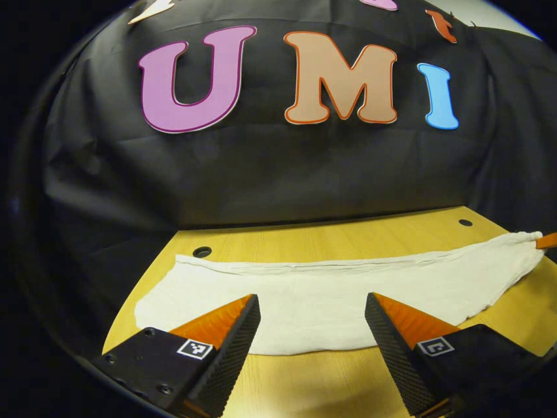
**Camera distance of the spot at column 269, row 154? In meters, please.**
Its depth is about 0.506 meters.

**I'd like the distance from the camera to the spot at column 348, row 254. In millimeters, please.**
I'd estimate 466 millimeters.

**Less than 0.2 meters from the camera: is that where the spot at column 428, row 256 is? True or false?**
false

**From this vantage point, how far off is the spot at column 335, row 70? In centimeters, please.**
Roughly 39.6 centimeters.

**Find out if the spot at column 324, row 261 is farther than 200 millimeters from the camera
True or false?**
true

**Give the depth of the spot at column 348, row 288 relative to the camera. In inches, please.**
The spot at column 348, row 288 sits about 13.8 inches away.

